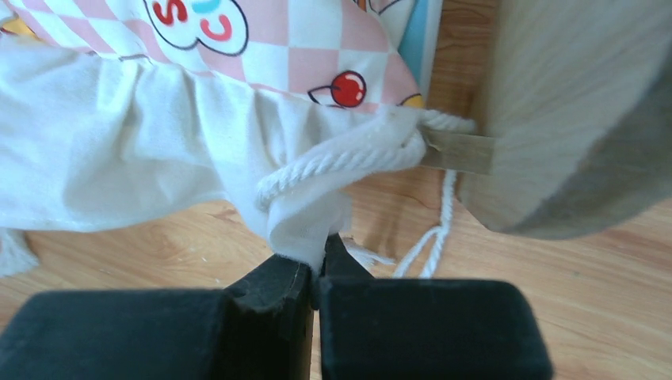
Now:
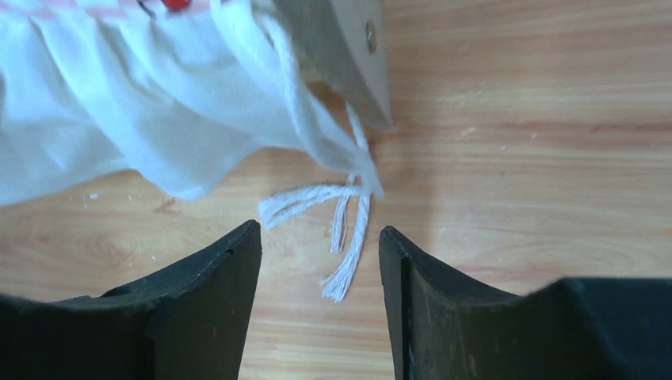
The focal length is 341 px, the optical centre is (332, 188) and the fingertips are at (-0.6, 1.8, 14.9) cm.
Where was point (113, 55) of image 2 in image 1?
[258, 127]
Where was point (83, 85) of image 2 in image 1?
[220, 146]
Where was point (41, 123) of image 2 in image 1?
[162, 160]
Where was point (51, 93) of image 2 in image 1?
[184, 140]
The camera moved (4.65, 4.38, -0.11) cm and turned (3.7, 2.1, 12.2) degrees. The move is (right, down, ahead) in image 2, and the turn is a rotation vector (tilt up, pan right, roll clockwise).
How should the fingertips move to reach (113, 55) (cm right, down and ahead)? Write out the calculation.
Match in image 1: (258, 127)
Lens distortion: small
Without the rotation = (258, 127) rotated by (-3.7, -2.1, -12.2) degrees = (237, 167)
Parallax in x = 237 - 113 = 124 px
Pixels from centre = 237 - 332 = -95 px
Depth = (focal length * move right - pixels from centre * move ahead) / parallax = (341 * 4.65 - (-95) * (-0.11)) / 124 = (1585.65 - 10.45) / 124 = 1575.2 / 124 = 12.7 cm
Right of the camera ≈ -8.3 cm
Down from the camera ≈ -5.0 cm
Offset = (right, down, depth) - fingertips = (-8.3, -5.0, 12.7) - (-0.6, 1.8, 14.9) = (-7.7, -6.8, -2.2) cm
Would the fingertips close on that exact spot? no
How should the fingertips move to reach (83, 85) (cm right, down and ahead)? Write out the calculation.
Match in image 1: (220, 146)
Lens distortion: small
Without the rotation = (220, 146) rotated by (-3.7, -2.1, -12.2) degrees = (202, 194)
Parallax in x = 202 - 83 = 119 px
Pixels from centre = 202 - 332 = -130 px
Depth = (focal length * move right - pixels from centre * move ahead) / parallax = (341 * 4.65 - (-130) * (-0.11)) / 119 = (1585.65 - 14.3) / 119 = 1571.35 / 119 = 13.2 cm
Right of the camera = (x - centre x) * depth / focal length = (83 - 332) * 13.2 / 341 = -9.6 cm
Down from the camera = (y - centre y) * depth / focal length = (85 - 188) * 13.2 / 341 = -4.0 cm
Offset = (right, down, depth) - fingertips = (-9.6, -4.0, 13.2) - (-0.6, 1.8, 14.9) = (-9.0, -5.8, -1.7) cm
Would the fingertips close on that exact spot? no
